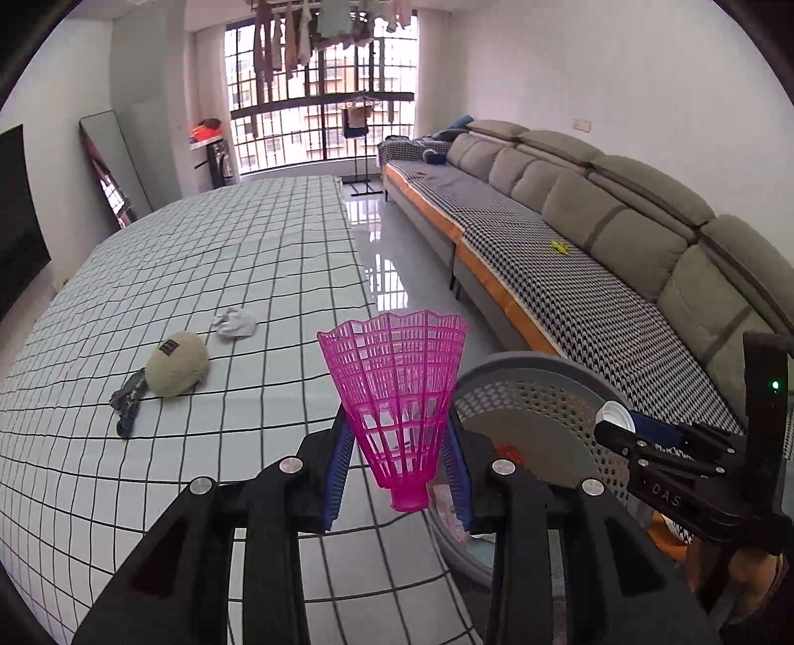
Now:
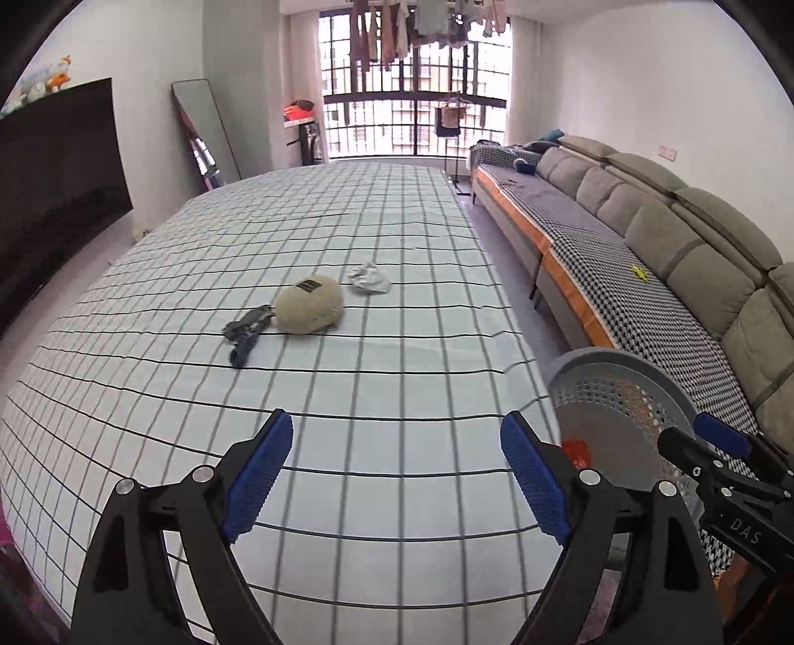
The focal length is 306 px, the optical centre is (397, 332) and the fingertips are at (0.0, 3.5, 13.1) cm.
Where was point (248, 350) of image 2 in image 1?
[131, 419]
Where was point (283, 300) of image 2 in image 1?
[149, 366]
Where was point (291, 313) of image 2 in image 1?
[157, 379]
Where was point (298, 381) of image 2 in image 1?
[173, 447]
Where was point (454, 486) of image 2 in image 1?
[319, 548]
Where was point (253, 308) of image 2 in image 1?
[135, 372]
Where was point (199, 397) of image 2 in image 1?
[101, 472]
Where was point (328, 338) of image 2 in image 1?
[196, 397]
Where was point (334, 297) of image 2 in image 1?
[194, 355]
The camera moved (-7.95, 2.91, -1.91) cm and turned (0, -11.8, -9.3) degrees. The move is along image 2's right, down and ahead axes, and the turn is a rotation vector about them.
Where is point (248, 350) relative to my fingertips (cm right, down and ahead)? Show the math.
In image 1: (131, 419)
Lens distortion: too large to triangulate
Estimated depth ≈ 27.6 cm
Right of the camera ≈ -14.8 cm
Down from the camera ≈ 1.7 cm
Offset = (right, down, depth) - fingertips = (-14.8, 1.7, 27.6) - (0.0, 3.5, 13.1) = (-14.8, -1.8, 14.5) cm
Would the fingertips close on that exact spot? no
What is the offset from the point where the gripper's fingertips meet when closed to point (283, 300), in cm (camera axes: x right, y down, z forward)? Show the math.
In image 1: (149, 366)
Lens distortion: too large to triangulate
Estimated depth ≈ 28.3 cm
Right of the camera ≈ -11.2 cm
Down from the camera ≈ -3.2 cm
Offset = (right, down, depth) - fingertips = (-11.2, -3.2, 28.3) - (0.0, 3.5, 13.1) = (-11.2, -6.7, 15.2) cm
Would the fingertips close on that exact spot? no
